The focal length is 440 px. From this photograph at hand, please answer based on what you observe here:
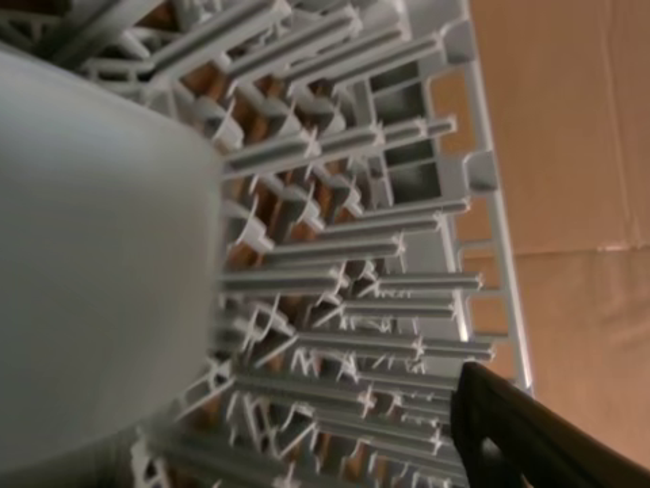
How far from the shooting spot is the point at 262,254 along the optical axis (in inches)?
10.03

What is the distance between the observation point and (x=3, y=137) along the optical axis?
146mm

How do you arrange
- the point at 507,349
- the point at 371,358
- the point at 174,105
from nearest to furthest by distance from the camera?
the point at 174,105
the point at 371,358
the point at 507,349

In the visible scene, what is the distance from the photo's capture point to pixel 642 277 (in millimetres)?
458

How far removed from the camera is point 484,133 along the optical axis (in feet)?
1.09

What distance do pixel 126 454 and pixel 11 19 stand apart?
17.4 cm

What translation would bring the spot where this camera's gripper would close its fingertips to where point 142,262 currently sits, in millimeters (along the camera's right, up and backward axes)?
(-75, 26, -100)

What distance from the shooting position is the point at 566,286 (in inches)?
19.56

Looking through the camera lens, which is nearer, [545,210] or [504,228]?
[504,228]

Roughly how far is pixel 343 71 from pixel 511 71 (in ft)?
0.76

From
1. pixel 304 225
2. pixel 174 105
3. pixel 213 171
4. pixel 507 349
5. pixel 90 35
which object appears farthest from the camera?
pixel 507 349

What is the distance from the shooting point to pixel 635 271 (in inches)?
18.13

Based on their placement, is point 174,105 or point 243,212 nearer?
point 174,105

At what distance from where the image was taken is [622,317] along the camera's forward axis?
0.48m

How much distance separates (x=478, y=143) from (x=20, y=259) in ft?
0.99

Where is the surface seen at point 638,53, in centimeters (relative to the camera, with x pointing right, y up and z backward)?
(27.5, 16.8, -40.8)

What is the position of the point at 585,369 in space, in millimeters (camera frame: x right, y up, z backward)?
(287, -139, -510)

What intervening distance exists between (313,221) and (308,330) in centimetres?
7.2

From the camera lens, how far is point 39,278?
15.6 cm

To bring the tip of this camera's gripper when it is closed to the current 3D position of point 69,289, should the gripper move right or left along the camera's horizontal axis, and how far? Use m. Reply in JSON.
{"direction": "left", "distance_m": 0.093}

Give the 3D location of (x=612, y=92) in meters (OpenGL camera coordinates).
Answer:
(0.264, 0.139, -0.426)

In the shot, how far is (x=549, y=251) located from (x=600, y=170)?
0.10 metres

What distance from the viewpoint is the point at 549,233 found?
0.49 meters

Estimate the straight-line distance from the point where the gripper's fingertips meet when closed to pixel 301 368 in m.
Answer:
0.18

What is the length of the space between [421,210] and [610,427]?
368 mm

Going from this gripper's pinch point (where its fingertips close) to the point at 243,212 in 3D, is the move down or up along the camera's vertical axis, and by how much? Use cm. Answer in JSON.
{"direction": "up", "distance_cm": 5.1}

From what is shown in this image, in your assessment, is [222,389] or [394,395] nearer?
[222,389]
